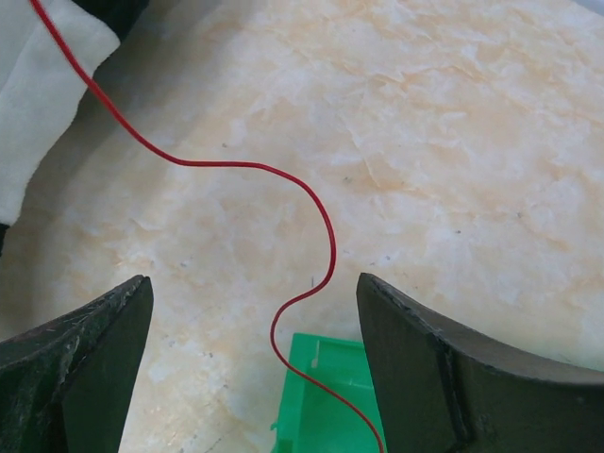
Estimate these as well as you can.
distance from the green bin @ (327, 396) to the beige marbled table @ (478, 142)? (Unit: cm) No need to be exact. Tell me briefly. 22 centimetres
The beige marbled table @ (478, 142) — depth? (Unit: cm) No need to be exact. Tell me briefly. 33 centimetres.
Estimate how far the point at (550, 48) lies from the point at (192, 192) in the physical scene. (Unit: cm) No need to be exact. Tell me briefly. Close to 32 centimetres.
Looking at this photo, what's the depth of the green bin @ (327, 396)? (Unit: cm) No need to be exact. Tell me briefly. Roughly 26 centimetres from the viewpoint.
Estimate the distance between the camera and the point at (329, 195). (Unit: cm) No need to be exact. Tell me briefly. Close to 31 centimetres.
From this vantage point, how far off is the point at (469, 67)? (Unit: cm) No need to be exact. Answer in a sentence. It's roughly 35 centimetres from the lens.
